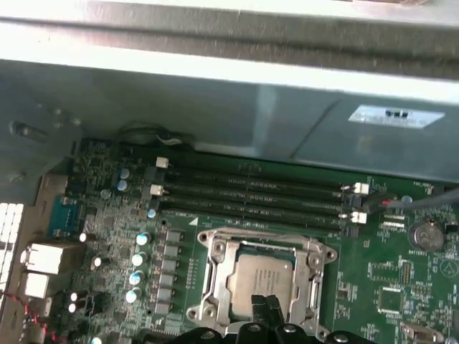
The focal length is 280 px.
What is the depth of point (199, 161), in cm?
22.1
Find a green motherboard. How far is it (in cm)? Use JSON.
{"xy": [383, 275], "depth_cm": 20.3}
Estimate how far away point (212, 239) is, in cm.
20.6
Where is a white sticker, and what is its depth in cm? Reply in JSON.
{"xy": [409, 118], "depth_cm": 10.9}
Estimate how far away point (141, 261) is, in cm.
20.5
